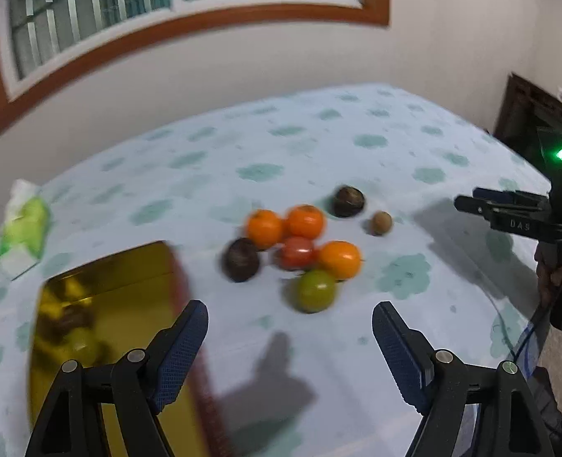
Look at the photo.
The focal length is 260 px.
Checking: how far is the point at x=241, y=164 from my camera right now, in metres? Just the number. 0.377
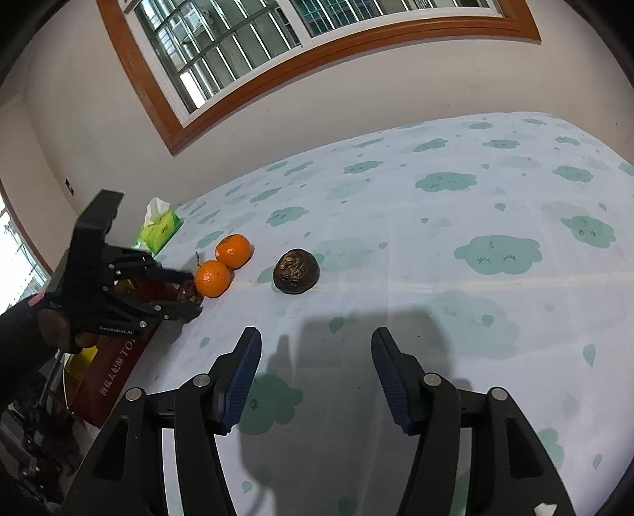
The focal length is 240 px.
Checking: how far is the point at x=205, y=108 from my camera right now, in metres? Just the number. 0.767
